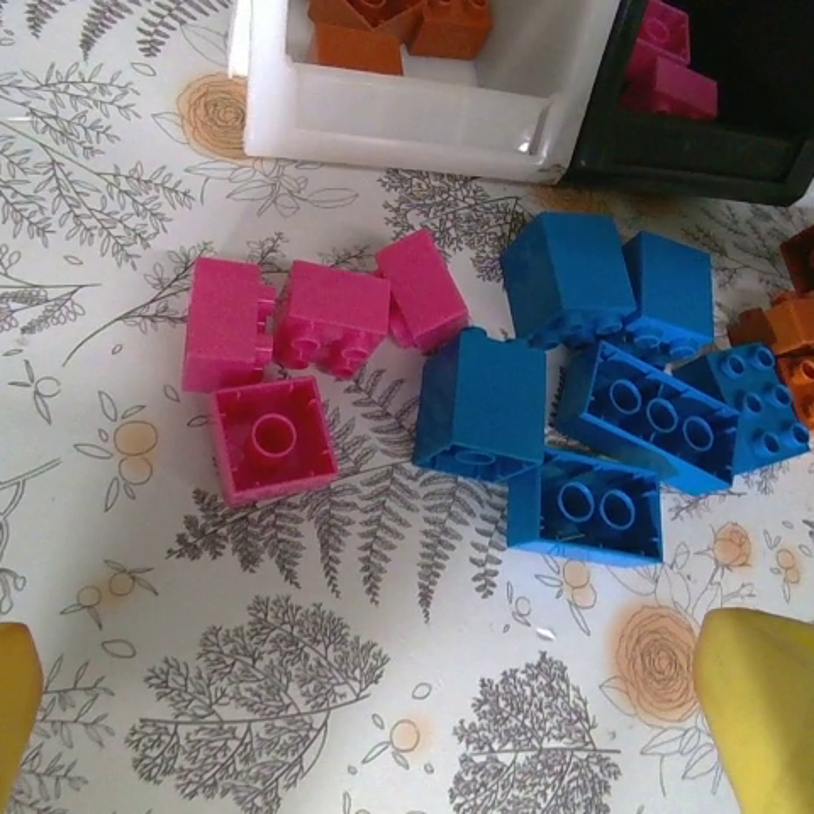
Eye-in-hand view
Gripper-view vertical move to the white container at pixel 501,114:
Up.
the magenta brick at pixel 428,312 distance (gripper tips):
14 cm.
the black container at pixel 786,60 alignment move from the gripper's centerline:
Right 18 cm and up 8 cm.
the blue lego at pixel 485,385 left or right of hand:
Right.
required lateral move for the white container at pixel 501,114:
Right.
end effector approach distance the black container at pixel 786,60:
25 cm.
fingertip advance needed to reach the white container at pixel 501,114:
18 cm.
